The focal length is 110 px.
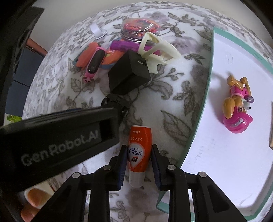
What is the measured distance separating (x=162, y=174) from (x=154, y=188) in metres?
0.062

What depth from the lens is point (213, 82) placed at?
0.111 metres

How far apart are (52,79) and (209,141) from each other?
0.421 metres

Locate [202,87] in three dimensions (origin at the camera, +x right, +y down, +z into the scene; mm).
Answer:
(86, -43, 117)

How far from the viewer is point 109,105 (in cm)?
11.5

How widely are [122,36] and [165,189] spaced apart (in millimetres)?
217

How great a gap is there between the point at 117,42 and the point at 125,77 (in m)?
0.085

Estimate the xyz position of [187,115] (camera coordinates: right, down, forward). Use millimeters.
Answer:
(60, -6, 119)

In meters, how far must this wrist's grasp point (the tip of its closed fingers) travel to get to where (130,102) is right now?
0.063

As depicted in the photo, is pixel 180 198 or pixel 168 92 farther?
pixel 168 92

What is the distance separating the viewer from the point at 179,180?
0.062m

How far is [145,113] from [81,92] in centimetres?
13.5

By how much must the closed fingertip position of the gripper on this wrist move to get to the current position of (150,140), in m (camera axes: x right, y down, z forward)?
(0.013, -0.015, -0.018)

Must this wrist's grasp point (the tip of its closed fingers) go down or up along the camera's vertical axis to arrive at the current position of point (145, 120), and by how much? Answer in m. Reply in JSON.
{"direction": "up", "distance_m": 0.037}

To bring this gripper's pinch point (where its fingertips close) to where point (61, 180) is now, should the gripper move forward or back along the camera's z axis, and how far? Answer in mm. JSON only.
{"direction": "forward", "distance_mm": 33}

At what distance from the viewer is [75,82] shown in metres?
0.189

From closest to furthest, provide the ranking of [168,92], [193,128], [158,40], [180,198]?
[180,198] → [158,40] → [193,128] → [168,92]

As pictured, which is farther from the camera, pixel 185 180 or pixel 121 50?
pixel 121 50

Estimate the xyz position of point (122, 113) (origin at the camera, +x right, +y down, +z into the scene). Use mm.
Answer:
(-19, -8, 123)

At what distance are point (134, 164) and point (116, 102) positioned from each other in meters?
0.073

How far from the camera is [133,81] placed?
11.2 centimetres

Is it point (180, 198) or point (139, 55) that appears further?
point (139, 55)

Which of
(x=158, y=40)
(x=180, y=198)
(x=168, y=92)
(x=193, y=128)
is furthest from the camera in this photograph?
(x=168, y=92)

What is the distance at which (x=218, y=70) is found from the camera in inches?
4.31

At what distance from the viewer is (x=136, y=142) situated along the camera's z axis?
107mm

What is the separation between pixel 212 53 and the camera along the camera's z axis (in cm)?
9.3

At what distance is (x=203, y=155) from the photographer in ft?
0.338
